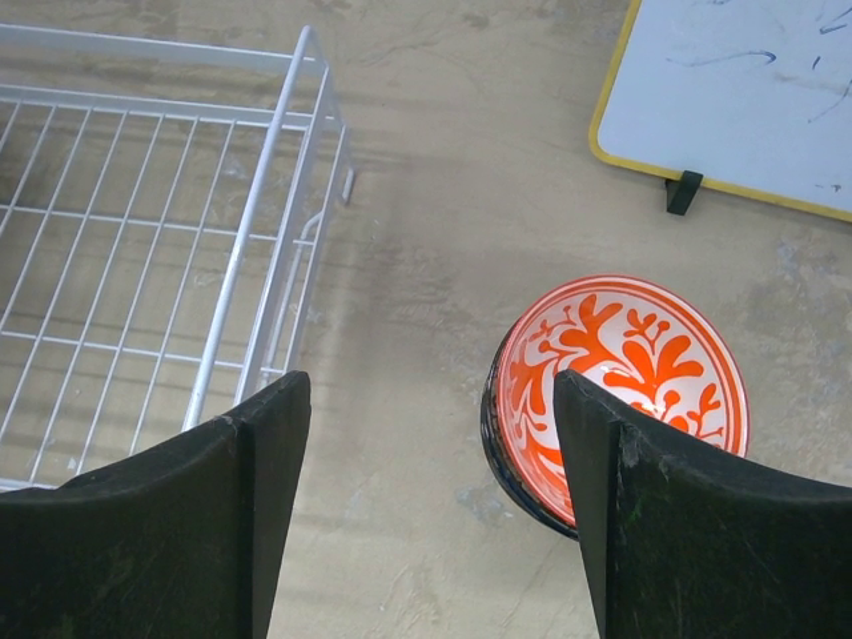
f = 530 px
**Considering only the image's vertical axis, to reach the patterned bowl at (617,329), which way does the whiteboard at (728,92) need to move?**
Down.

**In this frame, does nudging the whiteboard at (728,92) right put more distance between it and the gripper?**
Yes.

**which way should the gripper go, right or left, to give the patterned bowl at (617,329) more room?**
Left.

